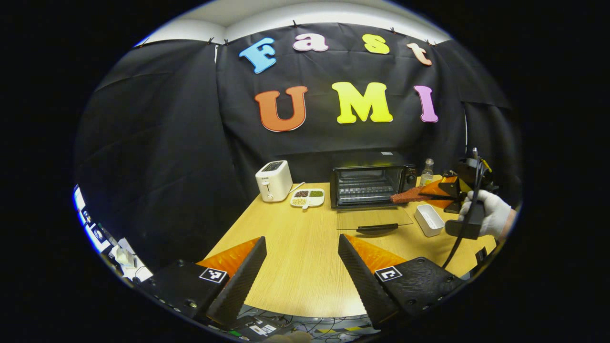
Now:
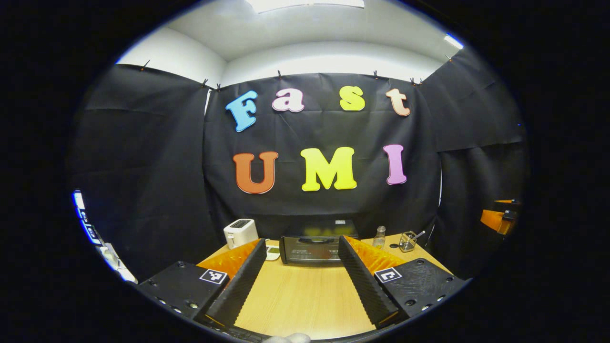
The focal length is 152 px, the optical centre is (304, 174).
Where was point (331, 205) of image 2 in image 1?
[369, 139]
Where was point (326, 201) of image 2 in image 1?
[364, 135]
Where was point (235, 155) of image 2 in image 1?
[257, 95]
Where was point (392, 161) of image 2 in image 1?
[424, 100]
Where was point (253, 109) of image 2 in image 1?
[272, 52]
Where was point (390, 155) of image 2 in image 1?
[421, 94]
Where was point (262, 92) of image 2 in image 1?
[279, 38]
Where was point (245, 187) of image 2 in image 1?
[272, 126]
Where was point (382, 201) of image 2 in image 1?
[417, 139]
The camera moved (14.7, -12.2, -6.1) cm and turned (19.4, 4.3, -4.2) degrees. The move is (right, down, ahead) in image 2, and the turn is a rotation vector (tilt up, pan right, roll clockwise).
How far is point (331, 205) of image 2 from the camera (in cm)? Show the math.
Match in image 1: (369, 139)
Lens distortion: too large to triangulate
Estimated depth ≈ 90.3 cm
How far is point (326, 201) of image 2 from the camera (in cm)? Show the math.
Match in image 1: (364, 135)
Lens distortion: too large to triangulate
Estimated depth ≈ 90.7 cm
